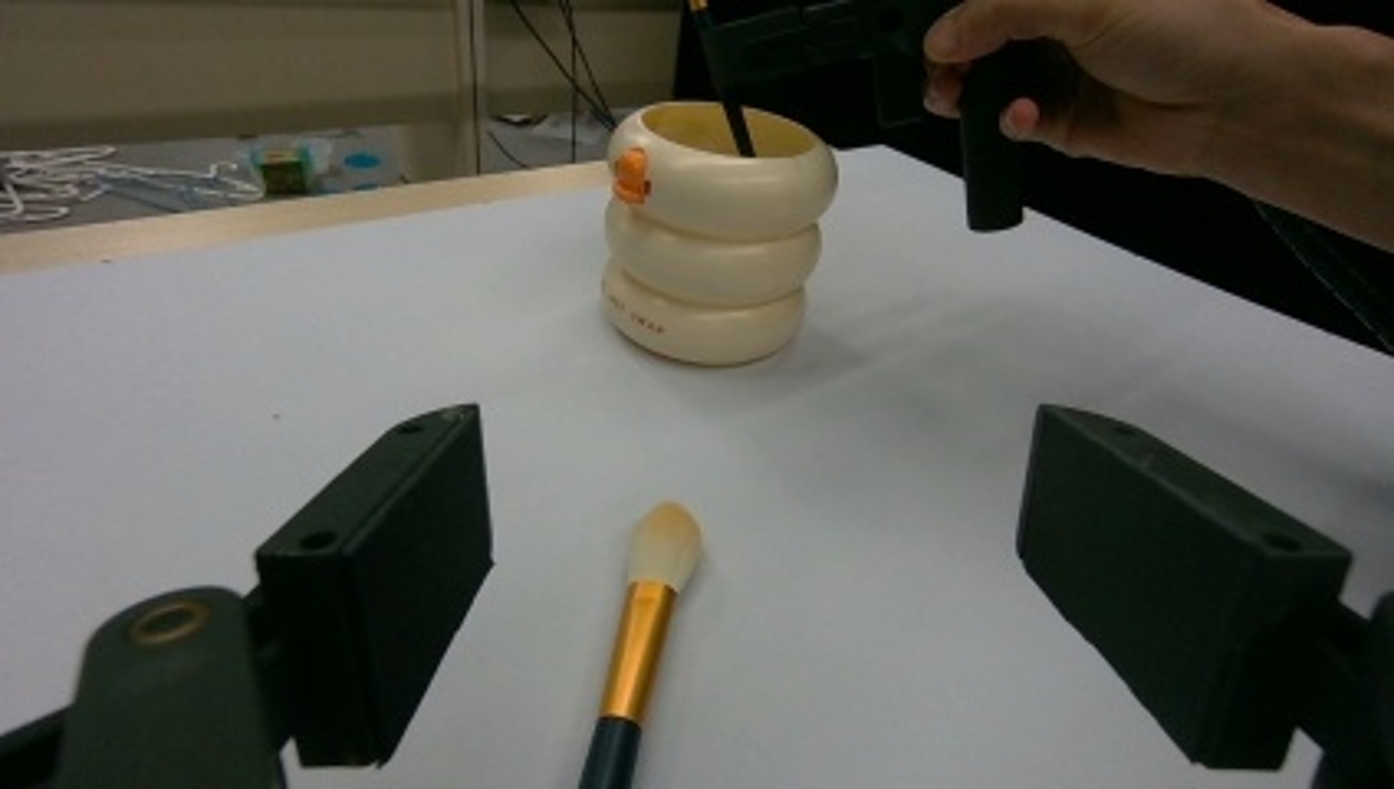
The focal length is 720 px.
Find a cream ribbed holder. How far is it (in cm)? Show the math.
Pixel: (715, 238)
Edges: (605, 228), (819, 238)
Apparent span = √((819 − 605)² + (238 − 228)²) = 214 px
Physical span ≈ 9.7 cm
Depth = focal length × physical span ÷ apparent span = 720 × 9.7 ÷ 214 = 32.6 cm
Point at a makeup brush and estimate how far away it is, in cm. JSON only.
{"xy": [665, 547], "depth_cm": 23.4}
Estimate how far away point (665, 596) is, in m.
0.222
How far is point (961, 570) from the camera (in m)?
0.262
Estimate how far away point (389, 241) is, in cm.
40.5
